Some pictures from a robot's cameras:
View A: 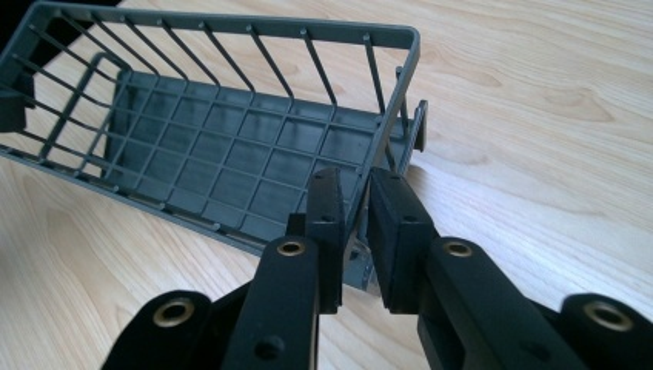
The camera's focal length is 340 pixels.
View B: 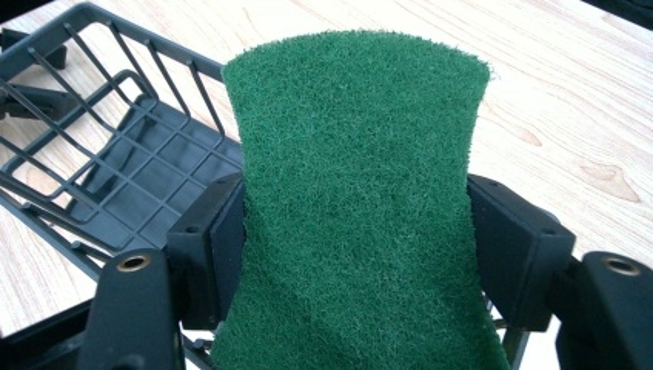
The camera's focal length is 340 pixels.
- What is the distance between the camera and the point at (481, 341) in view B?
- approx. 8 cm
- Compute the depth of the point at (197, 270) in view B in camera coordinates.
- approx. 7 cm
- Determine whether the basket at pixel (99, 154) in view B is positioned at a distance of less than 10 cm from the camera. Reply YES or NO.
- NO
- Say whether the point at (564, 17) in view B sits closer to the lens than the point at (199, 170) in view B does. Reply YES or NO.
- NO
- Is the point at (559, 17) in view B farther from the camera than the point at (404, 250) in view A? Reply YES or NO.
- YES
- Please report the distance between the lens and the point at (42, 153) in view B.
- approx. 25 cm
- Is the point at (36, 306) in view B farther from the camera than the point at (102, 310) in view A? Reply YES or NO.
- NO
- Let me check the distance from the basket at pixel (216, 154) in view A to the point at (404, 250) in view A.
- approx. 17 cm
